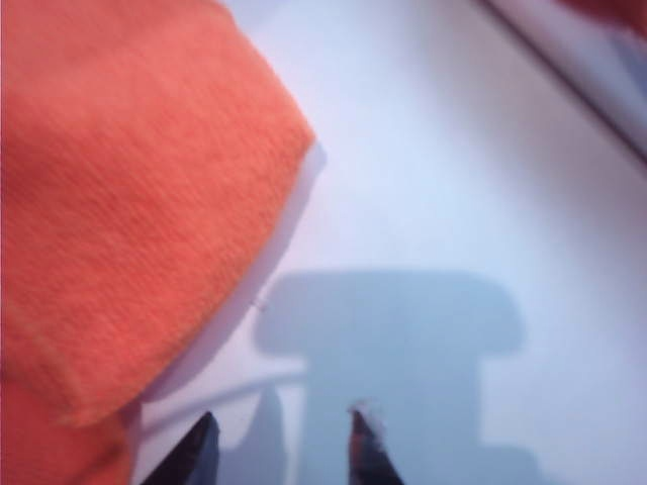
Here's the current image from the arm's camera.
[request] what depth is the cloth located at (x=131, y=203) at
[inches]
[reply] Around 4.4 in.
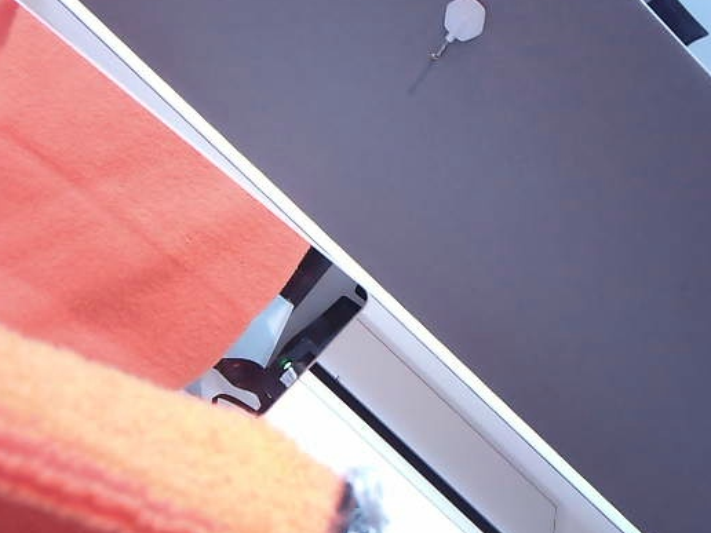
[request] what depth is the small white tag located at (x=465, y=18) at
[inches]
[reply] Around 18.0 in.
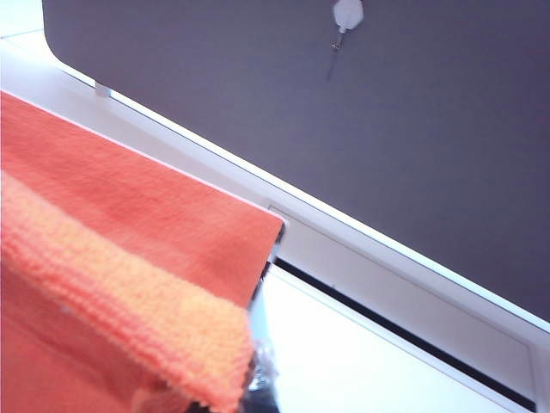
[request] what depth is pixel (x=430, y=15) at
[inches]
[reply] Around 14.9 in.
